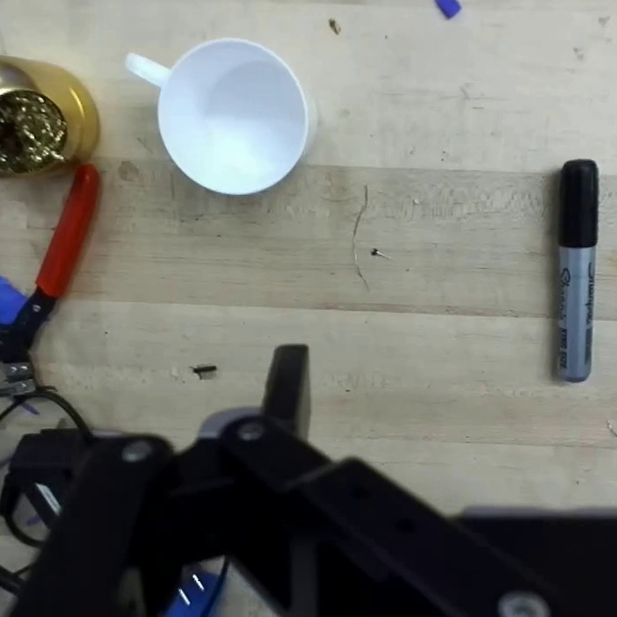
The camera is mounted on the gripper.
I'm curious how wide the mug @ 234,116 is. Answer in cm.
7.1 centimetres
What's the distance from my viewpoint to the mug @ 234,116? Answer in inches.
12.5 inches
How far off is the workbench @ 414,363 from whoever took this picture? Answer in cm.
42.5 centimetres
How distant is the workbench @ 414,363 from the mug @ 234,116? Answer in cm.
19.6 centimetres
